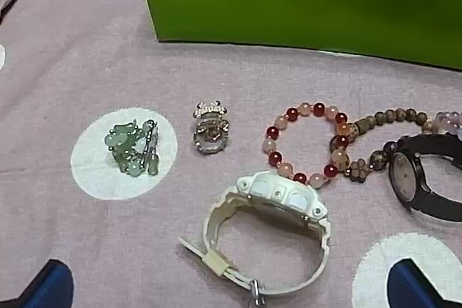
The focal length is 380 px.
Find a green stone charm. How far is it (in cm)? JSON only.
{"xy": [132, 147], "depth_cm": 23.1}
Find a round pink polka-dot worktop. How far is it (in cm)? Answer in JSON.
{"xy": [30, 51], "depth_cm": 30.2}
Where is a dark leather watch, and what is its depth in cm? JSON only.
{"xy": [443, 181], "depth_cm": 21.7}
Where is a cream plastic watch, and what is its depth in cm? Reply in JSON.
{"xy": [268, 233], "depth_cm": 20.9}
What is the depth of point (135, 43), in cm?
29.4
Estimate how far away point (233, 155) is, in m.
0.236
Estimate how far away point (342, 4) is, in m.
0.234
